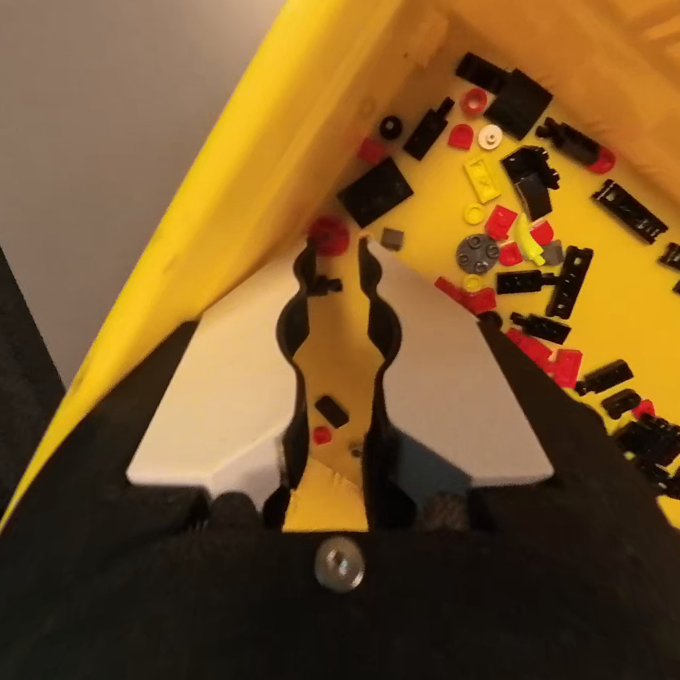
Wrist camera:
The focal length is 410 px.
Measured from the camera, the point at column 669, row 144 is 10.9 cm away.
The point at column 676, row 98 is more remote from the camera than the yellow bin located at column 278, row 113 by 3.3 cm.
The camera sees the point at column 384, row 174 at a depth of 14.4 cm.
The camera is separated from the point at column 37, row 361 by 111.9 cm.
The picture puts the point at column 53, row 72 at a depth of 14.2 cm.
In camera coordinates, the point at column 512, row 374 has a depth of 8.4 cm.
